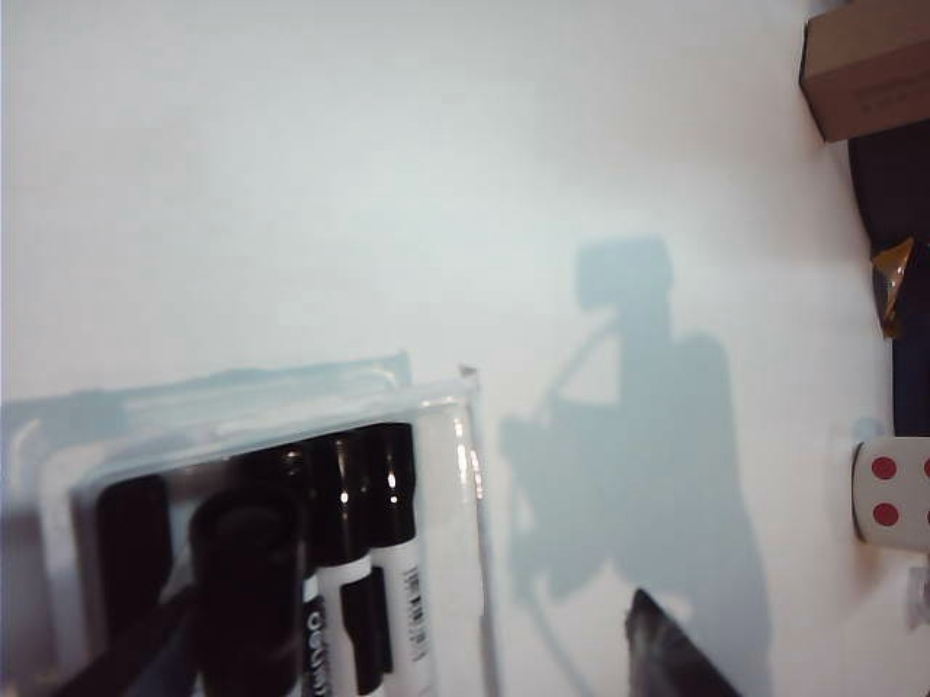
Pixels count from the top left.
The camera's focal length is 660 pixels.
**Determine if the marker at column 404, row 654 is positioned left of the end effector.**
Yes.

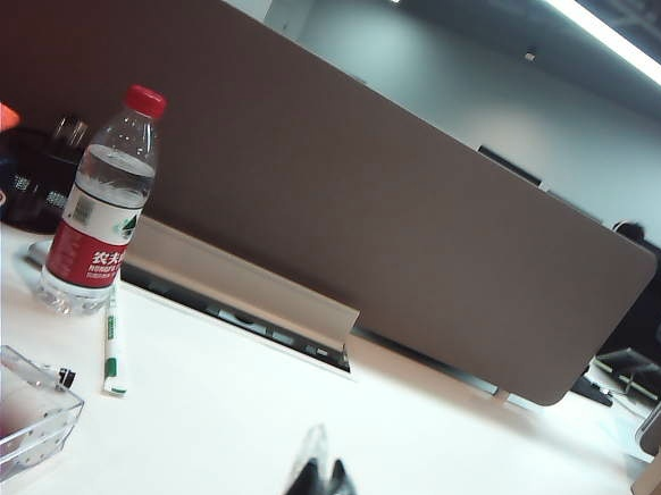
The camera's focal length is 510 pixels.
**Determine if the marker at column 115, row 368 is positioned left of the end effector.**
Yes.

